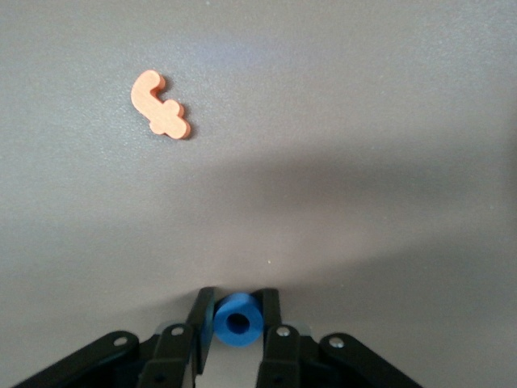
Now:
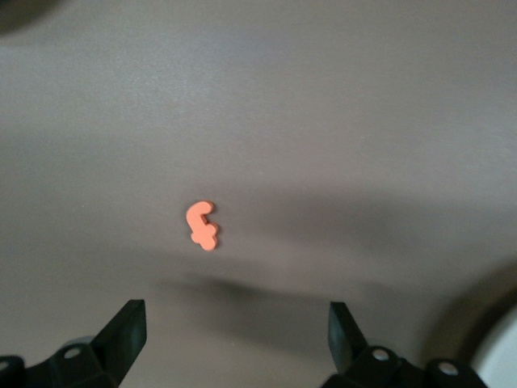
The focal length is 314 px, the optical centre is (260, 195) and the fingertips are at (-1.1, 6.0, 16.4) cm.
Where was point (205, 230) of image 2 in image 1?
[165, 109]
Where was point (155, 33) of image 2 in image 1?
out of view
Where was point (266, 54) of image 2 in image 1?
out of view
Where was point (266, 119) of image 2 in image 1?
out of view
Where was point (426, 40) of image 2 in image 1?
out of view
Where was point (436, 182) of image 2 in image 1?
out of view
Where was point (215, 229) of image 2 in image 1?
[178, 107]
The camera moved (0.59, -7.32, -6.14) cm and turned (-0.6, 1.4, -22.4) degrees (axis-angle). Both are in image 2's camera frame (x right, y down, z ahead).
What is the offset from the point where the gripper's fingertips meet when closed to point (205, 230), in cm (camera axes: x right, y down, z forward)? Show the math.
In image 1: (165, 109)
Lens distortion: small
Corrected for the turn = (165, 109) rotated by (0.6, -1.4, 22.4) degrees = (198, 73)
Disparity in y = 73 - 230 = -157 px
Pixels from centre = 73 - 195 = -122 px
Depth = (focal length * move down - pixels from centre * move ahead) / disparity = (314 * (-7.32) - (-122) * (-6.14)) / (-157) = (-2298.48 - 749.08) / (-157) = -3047.56 / (-157) = 19.4 cm
Right of the camera = (x - centre x) * depth / focal length = (205 - 260) * 19.4 / 314 = -3.4 cm
Down from the camera = (y - centre y) * depth / focal length = (230 - 195) * 19.4 / 314 = 2.2 cm
From the fingertips = (right, down, depth) - fingertips = (-3.4, 2.2, 19.4) - (-1.1, 6.0, 16.4) = (-2.3, -3.8, 3.0) cm
Between the fingers? no
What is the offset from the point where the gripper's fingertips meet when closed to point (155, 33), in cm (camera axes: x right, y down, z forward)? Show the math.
In image 1: out of view, so can't triangulate
Depth by eye ≈ 18.9 cm
Right of the camera ≈ -6.4 cm
Down from the camera ≈ -9.9 cm
From the fingertips = (right, down, depth) - fingertips = (-6.4, -9.9, 18.9) - (-1.1, 6.0, 16.4) = (-5.3, -15.9, 2.5) cm
Between the fingers? no
